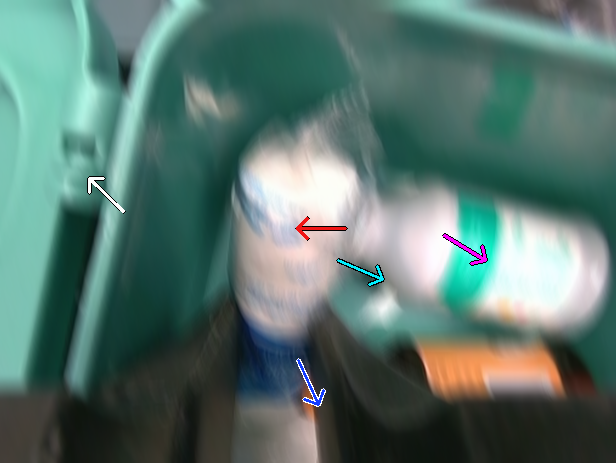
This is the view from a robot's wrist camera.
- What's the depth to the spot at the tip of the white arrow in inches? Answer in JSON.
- {"value_in": 2.7}
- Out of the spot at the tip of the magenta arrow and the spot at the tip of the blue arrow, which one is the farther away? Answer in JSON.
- {"value": "spot at the tip of the magenta arrow"}
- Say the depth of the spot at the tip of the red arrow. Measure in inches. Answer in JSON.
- {"value_in": 4.2}
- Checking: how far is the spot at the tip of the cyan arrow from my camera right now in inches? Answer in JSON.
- {"value_in": 6.7}
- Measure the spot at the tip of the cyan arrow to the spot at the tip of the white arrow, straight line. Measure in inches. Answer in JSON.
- {"value_in": 4.7}
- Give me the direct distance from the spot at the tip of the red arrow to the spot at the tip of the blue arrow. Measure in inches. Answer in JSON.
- {"value_in": 1.6}
